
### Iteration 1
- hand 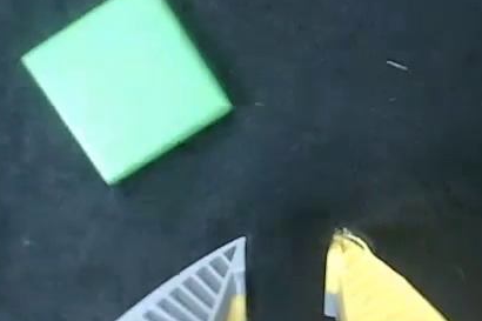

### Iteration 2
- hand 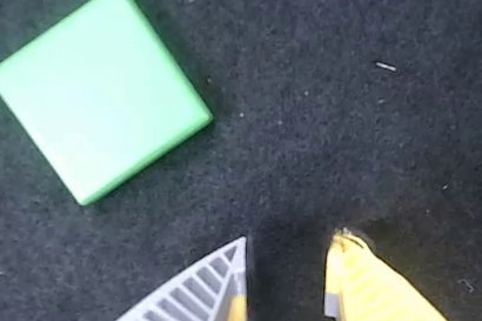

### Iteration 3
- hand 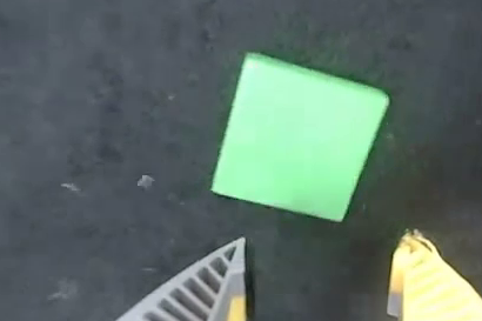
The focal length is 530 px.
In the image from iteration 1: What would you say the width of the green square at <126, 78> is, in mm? It's about 35 mm across.
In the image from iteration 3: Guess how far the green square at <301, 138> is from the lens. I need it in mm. I'd say 130 mm.
